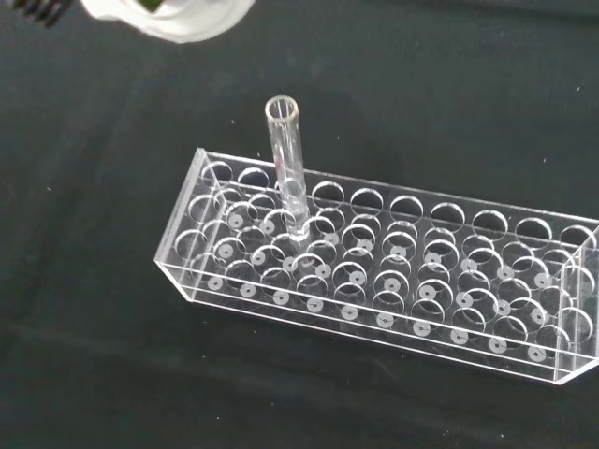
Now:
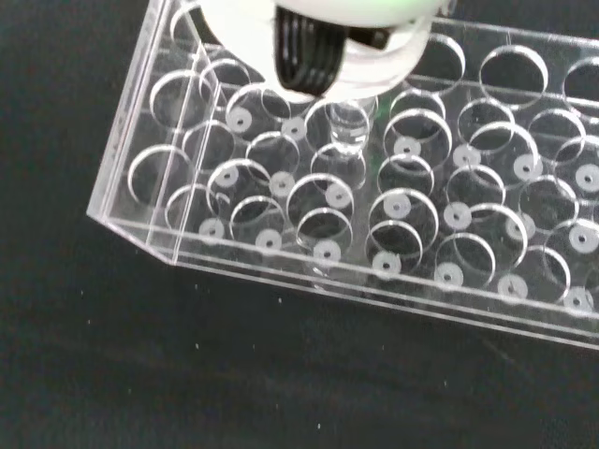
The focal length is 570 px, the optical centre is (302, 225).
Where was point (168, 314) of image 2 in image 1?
[186, 331]
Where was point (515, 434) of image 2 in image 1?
[384, 406]
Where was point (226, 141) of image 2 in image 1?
[227, 232]
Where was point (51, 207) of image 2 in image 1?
[122, 267]
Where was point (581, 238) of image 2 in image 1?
[427, 293]
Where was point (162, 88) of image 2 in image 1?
[195, 203]
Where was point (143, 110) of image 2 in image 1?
[185, 214]
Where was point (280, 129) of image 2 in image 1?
[257, 226]
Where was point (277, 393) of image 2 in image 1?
[247, 379]
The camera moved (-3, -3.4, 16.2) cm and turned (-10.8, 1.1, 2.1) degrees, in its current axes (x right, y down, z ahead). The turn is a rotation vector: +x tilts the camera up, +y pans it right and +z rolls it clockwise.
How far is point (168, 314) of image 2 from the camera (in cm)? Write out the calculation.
Same point in image 1: (186, 331)
Lens distortion: small
With the camera's turn undone = (186, 331) rotated by (10.8, -1.1, -2.1) degrees = (179, 227)
Parallax in y = 227 - 314 = -87 px
Pixels from centre = 227 - 225 = 2 px
Depth = (focal length × move down - pixels from centre × move ahead) / parallax = (570 × (-3.4) - 2 × 16.2) / (-87) = (-1938 - 32.4) / (-87) = -1970.4 / (-87) = 22.6 cm
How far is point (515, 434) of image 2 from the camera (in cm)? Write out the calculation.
Same point in image 1: (384, 406)
Lens distortion: small
With the camera's turn undone = (384, 406) rotated by (10.8, -1.1, -2.1) degrees = (374, 290)
Parallax in y = 290 - 434 = -144 px
Pixels from centre = 290 - 225 = 65 px
Depth = (focal length × move down - pixels from centre × move ahead) / parallax = (570 × (-3.4) - 65 × 16.2) / (-144) = (-1938 - 1053) / (-144) = -2991 / (-144) = 20.8 cm
